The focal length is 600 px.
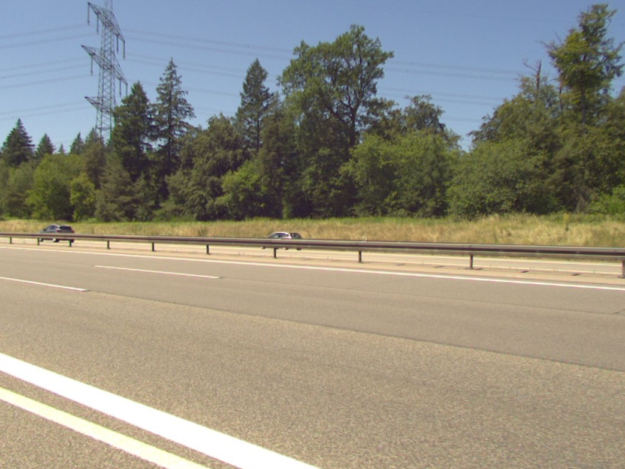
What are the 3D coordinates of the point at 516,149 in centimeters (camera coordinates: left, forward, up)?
(-2004, 6096, 828)

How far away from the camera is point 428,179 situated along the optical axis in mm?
68454

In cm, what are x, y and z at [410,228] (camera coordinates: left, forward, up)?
(-771, 4836, 52)

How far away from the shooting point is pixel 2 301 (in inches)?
410

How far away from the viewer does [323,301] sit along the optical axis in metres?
10.8

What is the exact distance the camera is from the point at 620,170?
73933 millimetres

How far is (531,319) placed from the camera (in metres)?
8.70

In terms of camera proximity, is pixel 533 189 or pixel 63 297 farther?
pixel 533 189

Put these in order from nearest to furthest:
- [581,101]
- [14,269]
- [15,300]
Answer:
[15,300] → [14,269] → [581,101]

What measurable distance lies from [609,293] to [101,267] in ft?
46.2

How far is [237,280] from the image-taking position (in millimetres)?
14290

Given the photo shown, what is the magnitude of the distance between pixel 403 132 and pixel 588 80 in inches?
829

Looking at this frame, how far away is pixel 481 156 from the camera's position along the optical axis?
61266 mm

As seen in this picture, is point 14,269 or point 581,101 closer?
point 14,269

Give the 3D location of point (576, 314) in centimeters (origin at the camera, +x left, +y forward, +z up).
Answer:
(-397, 947, -116)

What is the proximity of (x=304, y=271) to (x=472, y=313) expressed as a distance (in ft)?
26.8

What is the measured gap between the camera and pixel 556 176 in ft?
197

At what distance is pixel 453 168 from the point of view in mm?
61562

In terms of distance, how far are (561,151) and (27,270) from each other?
54.3 meters

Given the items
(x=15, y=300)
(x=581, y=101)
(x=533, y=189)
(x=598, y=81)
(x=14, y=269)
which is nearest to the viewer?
(x=15, y=300)

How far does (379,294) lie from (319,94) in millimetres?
66267

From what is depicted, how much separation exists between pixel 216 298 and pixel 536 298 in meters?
5.84

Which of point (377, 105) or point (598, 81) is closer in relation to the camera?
point (598, 81)
